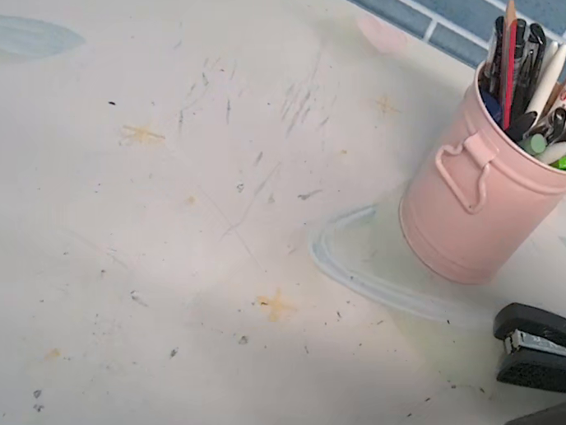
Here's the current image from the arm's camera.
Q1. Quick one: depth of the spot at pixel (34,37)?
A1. 414mm

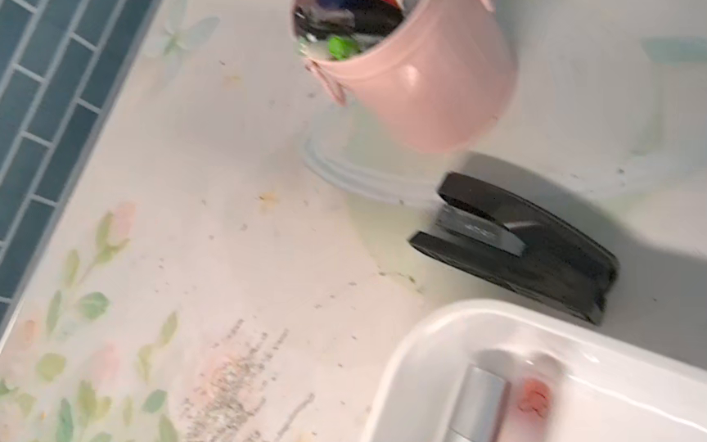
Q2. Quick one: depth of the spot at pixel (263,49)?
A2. 507mm

